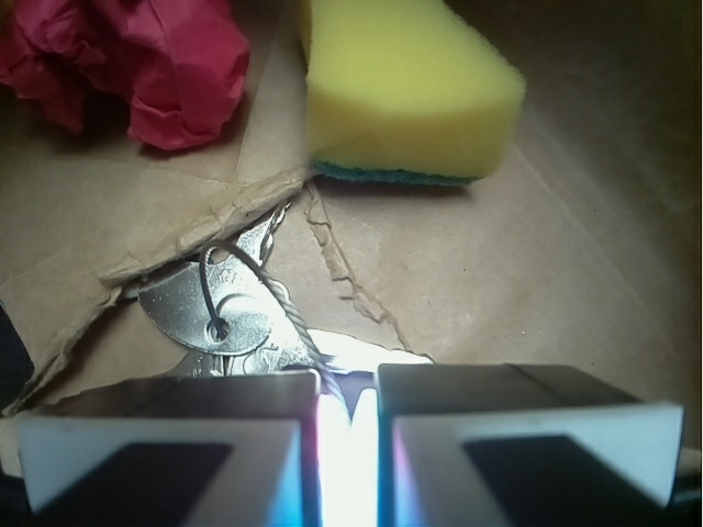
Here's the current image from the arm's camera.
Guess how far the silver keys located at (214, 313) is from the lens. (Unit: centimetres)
8.9 cm
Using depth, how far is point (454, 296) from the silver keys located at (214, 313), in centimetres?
6.1 cm
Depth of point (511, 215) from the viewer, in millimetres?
99 mm
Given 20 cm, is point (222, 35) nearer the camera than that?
yes
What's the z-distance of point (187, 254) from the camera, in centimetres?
8.7 cm
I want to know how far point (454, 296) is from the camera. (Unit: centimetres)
9.4 cm
